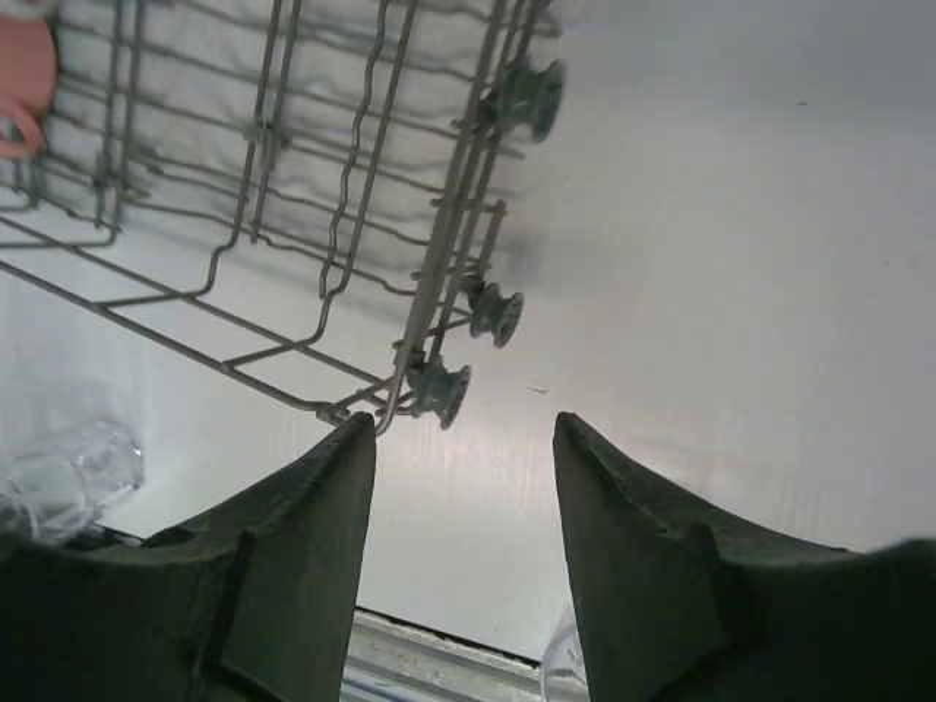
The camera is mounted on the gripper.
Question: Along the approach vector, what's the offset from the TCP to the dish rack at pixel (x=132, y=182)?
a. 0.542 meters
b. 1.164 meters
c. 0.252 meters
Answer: c. 0.252 meters

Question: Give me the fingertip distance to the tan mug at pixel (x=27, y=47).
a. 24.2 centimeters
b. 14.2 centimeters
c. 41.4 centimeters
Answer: c. 41.4 centimeters

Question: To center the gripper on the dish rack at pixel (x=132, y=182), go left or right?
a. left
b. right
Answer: a. left

